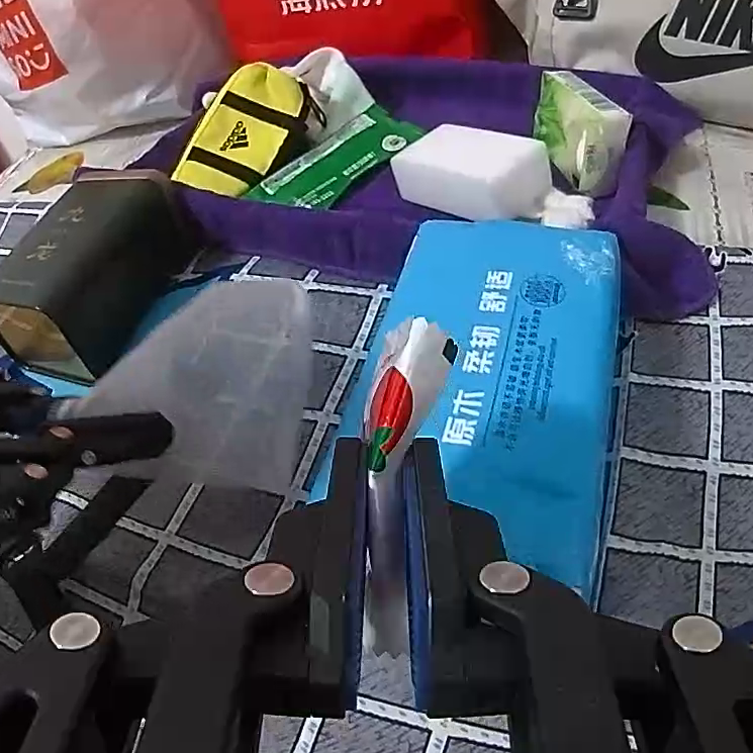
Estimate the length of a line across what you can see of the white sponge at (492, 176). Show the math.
Real size ≈ 9.4 cm
Opposite edges: (391, 160), (550, 186)
Size in the image = √((550 - 391)² + (186 - 160)²) = 161 px
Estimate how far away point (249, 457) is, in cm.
24.4
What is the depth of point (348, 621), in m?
0.07
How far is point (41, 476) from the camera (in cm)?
16.1
